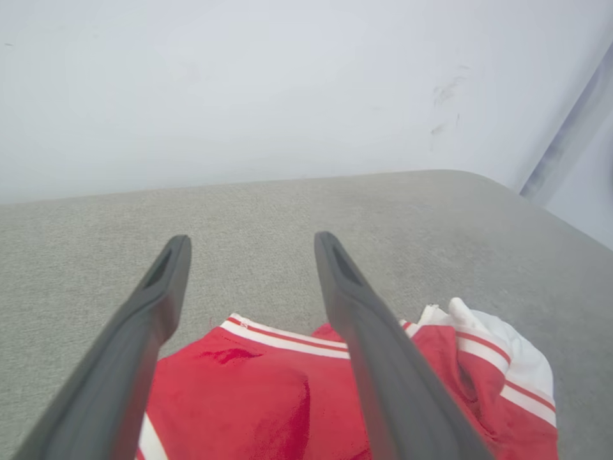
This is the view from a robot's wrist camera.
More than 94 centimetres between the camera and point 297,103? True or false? false
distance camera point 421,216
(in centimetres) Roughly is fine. 45
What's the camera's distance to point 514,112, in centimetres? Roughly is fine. 87
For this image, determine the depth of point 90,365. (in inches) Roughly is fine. 2
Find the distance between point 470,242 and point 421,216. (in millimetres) 67
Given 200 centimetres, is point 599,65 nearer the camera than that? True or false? true
